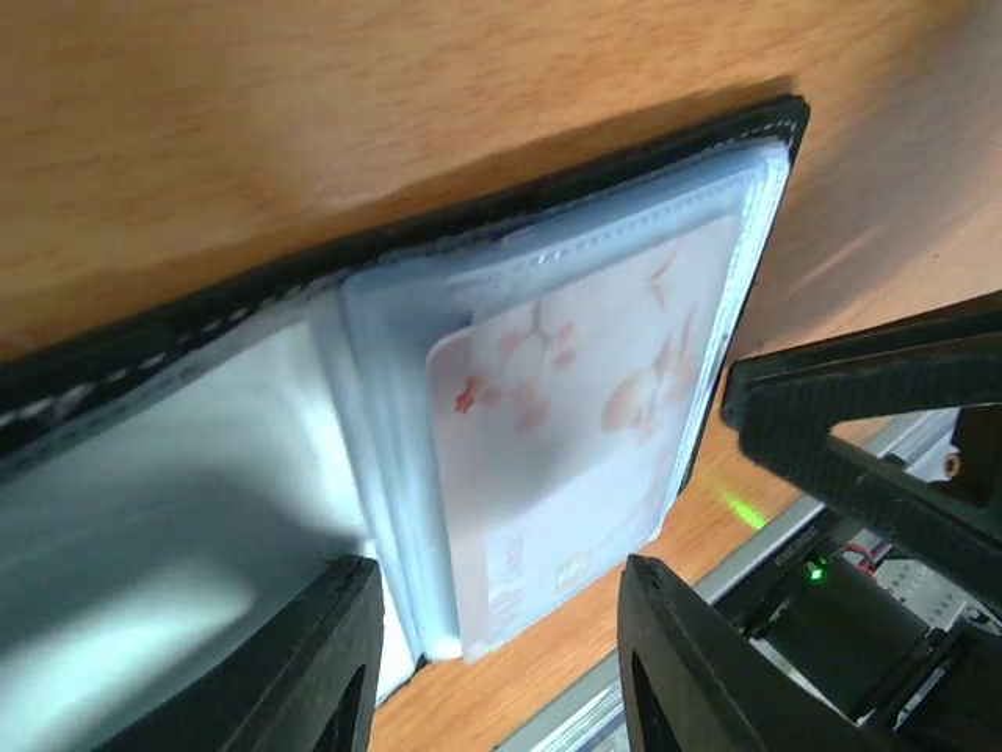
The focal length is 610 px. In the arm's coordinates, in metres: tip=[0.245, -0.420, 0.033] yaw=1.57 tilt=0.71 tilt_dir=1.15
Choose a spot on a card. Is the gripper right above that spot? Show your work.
Card: pixel (561, 395)
Where the gripper would land: (473, 556)
Offset right in the image: about 0.016 m
Offset up in the image: about 0.028 m
Image right, in the arm's axes = (cos(yaw), sin(yaw)) = (cos(1.57), sin(1.57)) = (0.001, 1.000)
Image up, in the arm's axes = (-sin(yaw), cos(yaw)) = (-1.000, 0.001)
Move = offset right * image right + offset up * image up = 0.016 * (0.001, 1.000) + 0.028 * (-1.000, 0.001) = (-0.028, 0.016) m
New position = tip + move = (0.245, -0.420) + (-0.028, 0.016) = (0.217, -0.404) m
Distance to move = sqrt((-0.028)^2 + 0.016^2) = 0.032 m
Lined up (within 0.02 m)? 0.032 >= 0.02, so no
